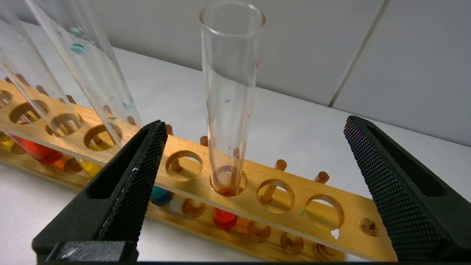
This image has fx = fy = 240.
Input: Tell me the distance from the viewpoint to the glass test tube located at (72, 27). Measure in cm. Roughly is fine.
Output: 8 centimeters
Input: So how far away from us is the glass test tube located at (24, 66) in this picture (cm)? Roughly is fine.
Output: 12 centimeters
